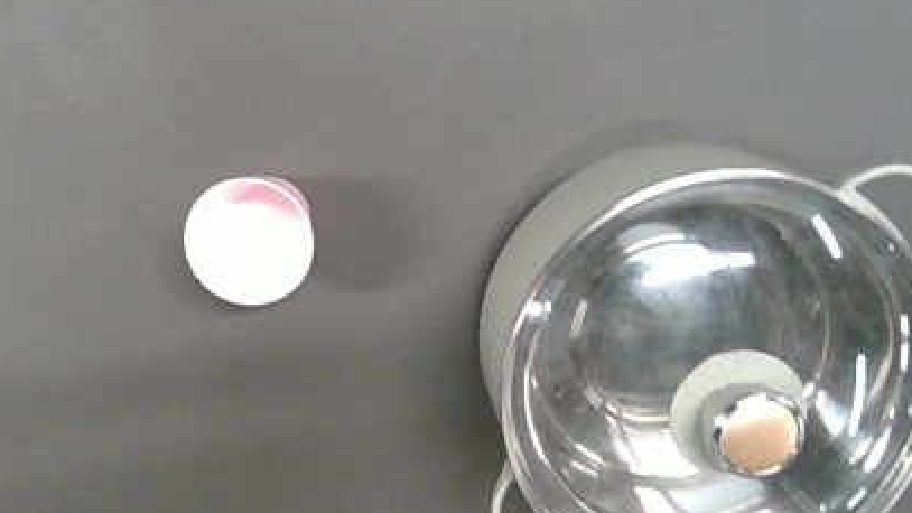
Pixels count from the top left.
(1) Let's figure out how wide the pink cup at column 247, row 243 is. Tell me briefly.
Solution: I'd estimate 0.079 meters.
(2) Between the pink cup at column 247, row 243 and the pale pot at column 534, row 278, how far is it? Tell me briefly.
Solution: ~0.170 meters
